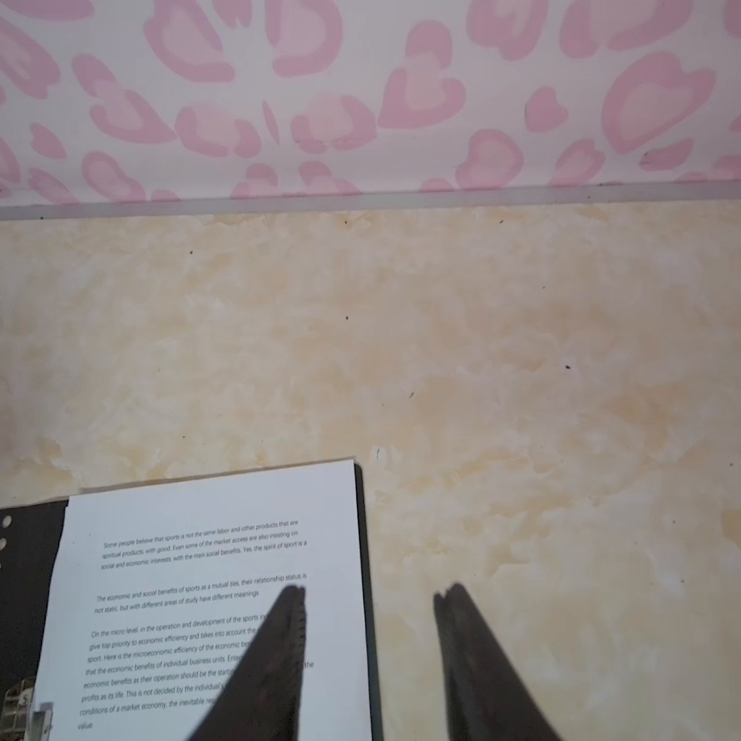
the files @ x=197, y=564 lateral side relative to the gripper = left
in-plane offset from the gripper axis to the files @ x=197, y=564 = 4.4 inches left; 5.8 inches down
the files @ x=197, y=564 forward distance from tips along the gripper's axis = 5.3 inches
